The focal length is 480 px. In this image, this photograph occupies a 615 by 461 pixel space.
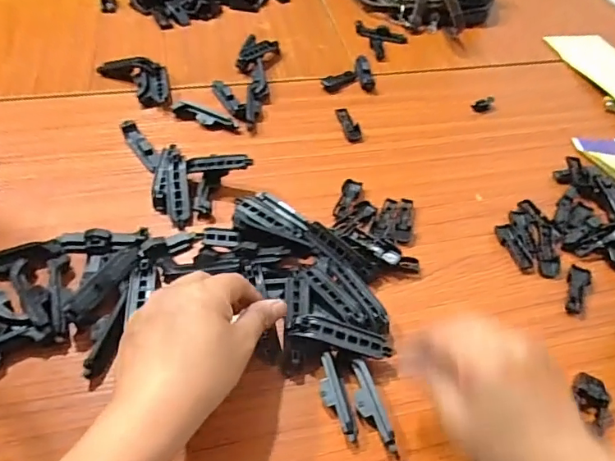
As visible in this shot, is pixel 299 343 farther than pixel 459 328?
Yes

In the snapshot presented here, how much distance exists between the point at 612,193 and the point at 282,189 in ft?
1.083

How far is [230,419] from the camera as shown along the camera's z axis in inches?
12.96

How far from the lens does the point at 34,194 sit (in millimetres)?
465

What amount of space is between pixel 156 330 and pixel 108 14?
22.93 inches

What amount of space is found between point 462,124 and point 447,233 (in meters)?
0.173

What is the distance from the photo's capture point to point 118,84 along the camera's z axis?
22.73 inches

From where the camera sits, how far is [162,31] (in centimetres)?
66.8

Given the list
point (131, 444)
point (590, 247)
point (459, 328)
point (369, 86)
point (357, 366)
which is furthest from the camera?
point (369, 86)

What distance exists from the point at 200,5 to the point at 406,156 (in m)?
0.403

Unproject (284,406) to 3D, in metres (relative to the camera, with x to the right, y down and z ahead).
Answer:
(-0.015, 0.123, 0.336)

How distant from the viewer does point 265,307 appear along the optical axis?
332 millimetres

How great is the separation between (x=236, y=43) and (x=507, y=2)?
1.547ft

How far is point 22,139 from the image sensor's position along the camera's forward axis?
50.9 centimetres

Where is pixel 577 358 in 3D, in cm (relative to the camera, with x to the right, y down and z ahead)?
(21.1, 10.0, 35.8)

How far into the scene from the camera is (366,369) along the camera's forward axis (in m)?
0.336

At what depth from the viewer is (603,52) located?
0.662 meters

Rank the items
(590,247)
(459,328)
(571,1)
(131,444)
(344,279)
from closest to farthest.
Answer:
(131,444) → (459,328) → (344,279) → (590,247) → (571,1)

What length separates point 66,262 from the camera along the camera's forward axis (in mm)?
397

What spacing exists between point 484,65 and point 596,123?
6.56 inches

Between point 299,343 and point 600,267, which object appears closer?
point 299,343

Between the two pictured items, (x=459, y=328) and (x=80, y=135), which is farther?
(x=80, y=135)

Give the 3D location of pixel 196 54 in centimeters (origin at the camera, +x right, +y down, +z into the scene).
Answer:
(-14.3, -22.9, 63.5)
